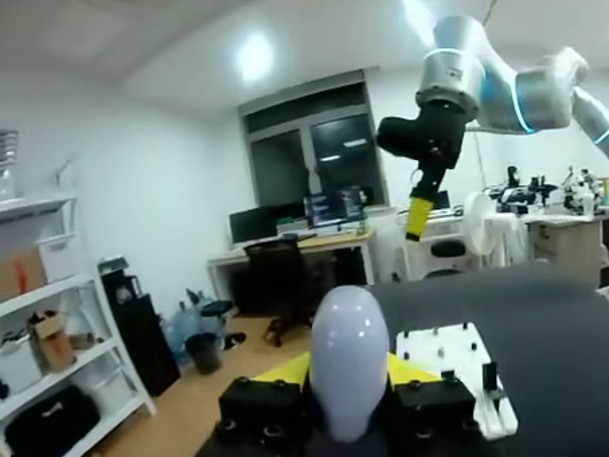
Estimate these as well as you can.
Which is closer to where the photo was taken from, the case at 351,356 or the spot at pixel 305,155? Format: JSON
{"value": "case at 351,356"}
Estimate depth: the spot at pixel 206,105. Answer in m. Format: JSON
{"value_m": 2.96}
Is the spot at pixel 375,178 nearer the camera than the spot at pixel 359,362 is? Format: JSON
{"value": false}
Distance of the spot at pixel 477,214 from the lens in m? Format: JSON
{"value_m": 1.22}
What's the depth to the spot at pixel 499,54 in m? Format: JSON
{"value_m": 2.07}
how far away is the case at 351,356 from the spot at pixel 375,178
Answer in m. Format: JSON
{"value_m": 3.14}
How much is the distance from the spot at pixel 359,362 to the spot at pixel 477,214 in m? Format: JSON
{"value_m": 1.43}
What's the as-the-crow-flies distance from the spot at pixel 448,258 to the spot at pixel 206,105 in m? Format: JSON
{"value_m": 3.06}
